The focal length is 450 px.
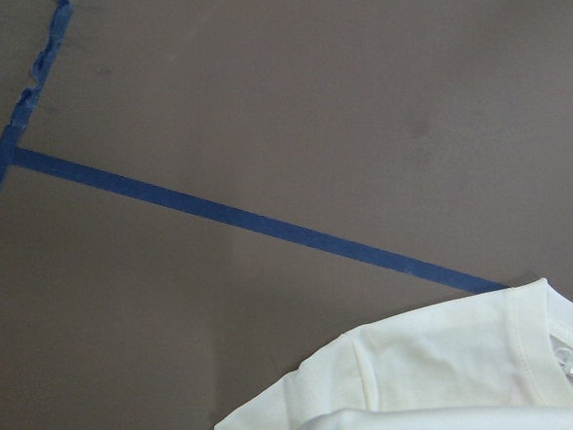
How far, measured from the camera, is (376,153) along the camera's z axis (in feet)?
0.908

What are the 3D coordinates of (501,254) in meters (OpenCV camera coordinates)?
(0.133, 0.024, 0.278)

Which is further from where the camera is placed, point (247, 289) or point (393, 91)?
point (393, 91)

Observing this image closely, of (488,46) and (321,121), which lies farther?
(488,46)

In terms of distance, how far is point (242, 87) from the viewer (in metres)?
0.271

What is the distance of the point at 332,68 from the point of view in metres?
0.283

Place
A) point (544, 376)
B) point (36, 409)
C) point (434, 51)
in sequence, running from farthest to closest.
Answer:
point (434, 51)
point (544, 376)
point (36, 409)

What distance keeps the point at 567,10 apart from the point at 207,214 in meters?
0.295

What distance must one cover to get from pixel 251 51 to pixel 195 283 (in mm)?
143

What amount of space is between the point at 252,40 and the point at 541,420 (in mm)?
252

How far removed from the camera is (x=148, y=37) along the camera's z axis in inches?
10.53

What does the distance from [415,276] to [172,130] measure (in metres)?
0.164

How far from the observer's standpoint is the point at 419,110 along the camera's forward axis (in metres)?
0.288

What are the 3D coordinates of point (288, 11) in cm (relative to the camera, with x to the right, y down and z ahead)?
(0.1, -12.8, 28.6)

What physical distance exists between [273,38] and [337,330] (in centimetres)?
17.9

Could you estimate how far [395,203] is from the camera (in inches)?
10.73

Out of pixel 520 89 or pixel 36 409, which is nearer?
pixel 36 409

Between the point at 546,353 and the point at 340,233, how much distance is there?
0.469 ft

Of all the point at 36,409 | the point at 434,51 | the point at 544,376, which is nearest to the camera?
the point at 36,409

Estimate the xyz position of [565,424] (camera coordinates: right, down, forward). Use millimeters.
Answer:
(125, 94, 199)

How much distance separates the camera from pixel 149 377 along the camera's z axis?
231 mm

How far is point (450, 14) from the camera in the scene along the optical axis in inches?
12.05

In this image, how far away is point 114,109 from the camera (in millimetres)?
255
